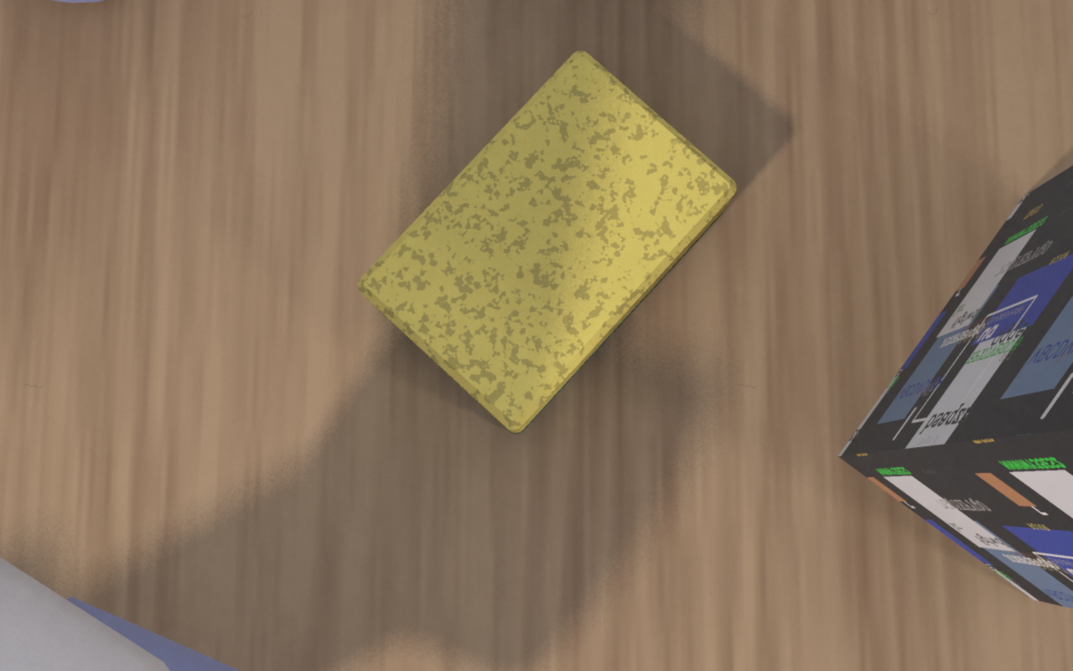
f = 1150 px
**Question:** Hey, how wide's the sponge located at (547,241)? [metres] Roughly is fine.
**Answer:** 0.06

**Question:** Depth reading at the sponge located at (547,241)? [metres] Roughly is fine.
**Answer:** 0.30

**Question:** Whats the length of the sponge located at (547,241)
[metres] Roughly is fine.
**Answer:** 0.09

